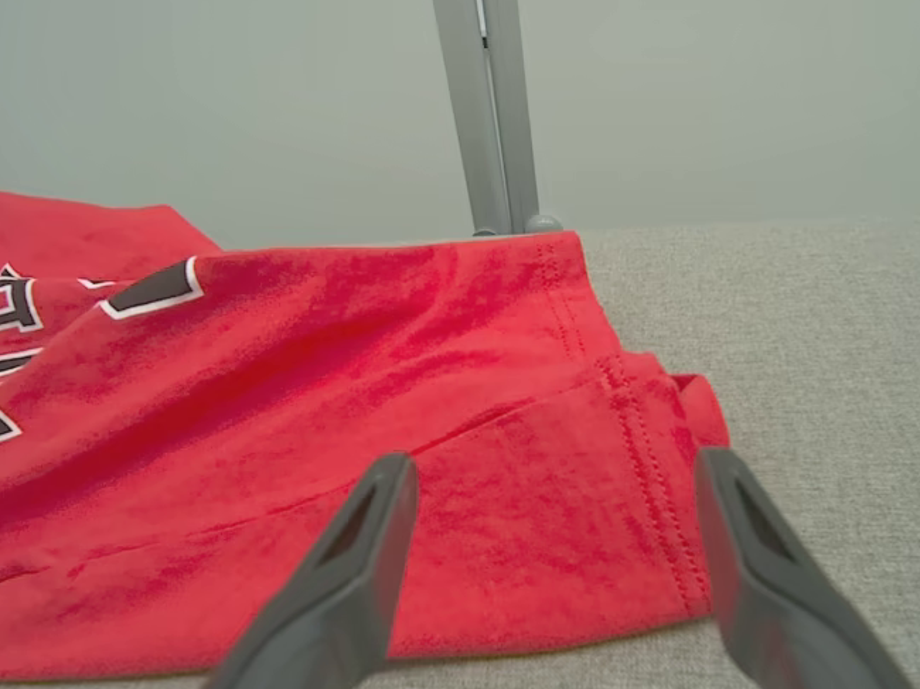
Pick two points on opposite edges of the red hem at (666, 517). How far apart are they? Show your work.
Real size ≈ 7.2 cm
Endpoints: (614, 360), (699, 615)
Size in pixels = √((699 - 614)² + (615 - 360)²) = 269 px
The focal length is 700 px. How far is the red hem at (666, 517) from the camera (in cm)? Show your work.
Depth = focal length × real size / size in pixels = 700 × 7.2 / 269 = 18.7 cm
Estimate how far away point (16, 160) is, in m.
0.73
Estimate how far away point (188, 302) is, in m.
0.24
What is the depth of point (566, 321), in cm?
24.8
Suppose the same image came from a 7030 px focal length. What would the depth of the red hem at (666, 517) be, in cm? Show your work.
Depth = focal length × real size / size in pixels = 7030 × 7.2 / 269 = 188.2 cm
